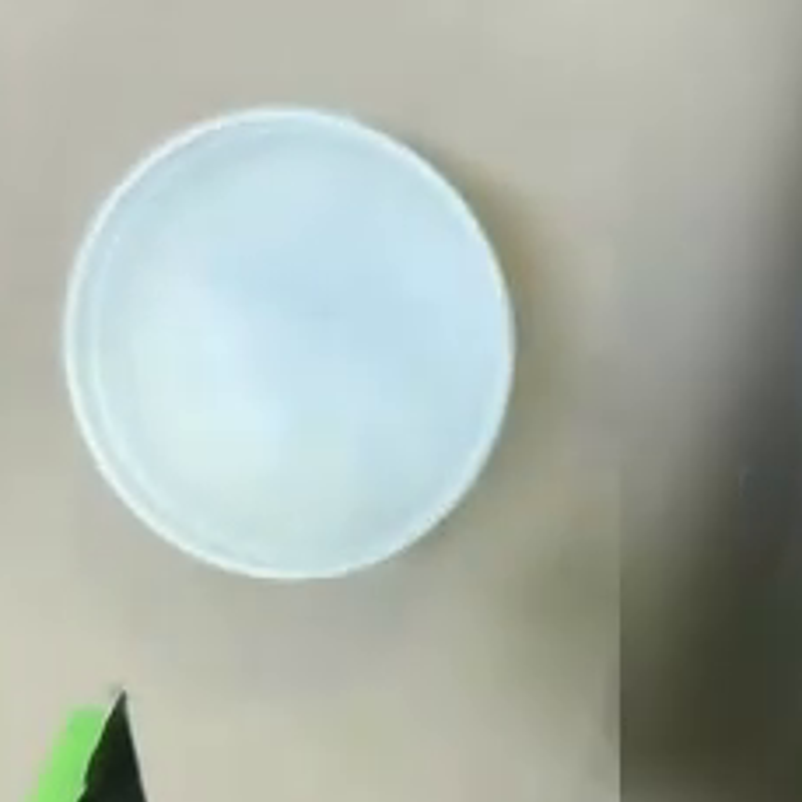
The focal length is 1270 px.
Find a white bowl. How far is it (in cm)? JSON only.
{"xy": [292, 309], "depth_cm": 34.5}
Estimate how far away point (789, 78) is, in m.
0.316
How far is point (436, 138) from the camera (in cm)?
33.6
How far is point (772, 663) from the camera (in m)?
0.326
